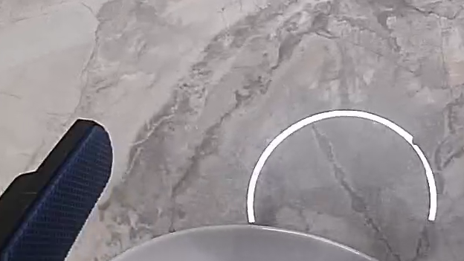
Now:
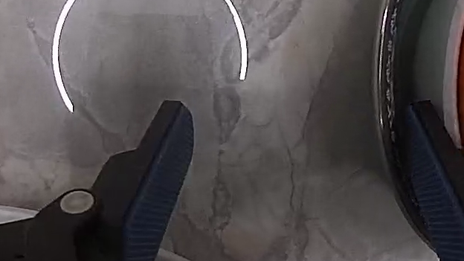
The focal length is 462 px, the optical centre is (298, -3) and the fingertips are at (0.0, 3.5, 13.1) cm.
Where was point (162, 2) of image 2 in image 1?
[400, 119]
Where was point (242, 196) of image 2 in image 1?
[436, 245]
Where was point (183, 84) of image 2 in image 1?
[409, 169]
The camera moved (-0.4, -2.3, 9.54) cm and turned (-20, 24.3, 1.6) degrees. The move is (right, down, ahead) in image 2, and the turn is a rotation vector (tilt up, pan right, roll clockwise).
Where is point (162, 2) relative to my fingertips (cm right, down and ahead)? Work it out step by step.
Same point in image 1: (400, 119)
Lens distortion: too large to triangulate
Depth ≈ 14.8 cm
Right of the camera = (x - centre x) × depth / focal length = (162 - 298) × 14.8 / 462 = -4.4 cm
Down from the camera = (y - centre y) × depth / focal length = (2 - (-3)) × 14.8 / 462 = 0.2 cm
Offset = (right, down, depth) - fingertips = (-4.4, 0.2, 14.8) - (0.0, 3.5, 13.1) = (-4.4, -3.3, 1.7) cm
Between the fingers? no
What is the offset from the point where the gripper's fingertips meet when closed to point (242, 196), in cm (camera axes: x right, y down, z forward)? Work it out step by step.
Same point in image 1: (436, 245)
Lens distortion: too large to triangulate
Depth ≈ 14.8 cm
Right of the camera ≈ -1.9 cm
Down from the camera ≈ 6.9 cm
Offset = (right, down, depth) - fingertips = (-1.9, 6.9, 14.8) - (0.0, 3.5, 13.1) = (-1.9, 3.4, 1.7) cm
Between the fingers? no
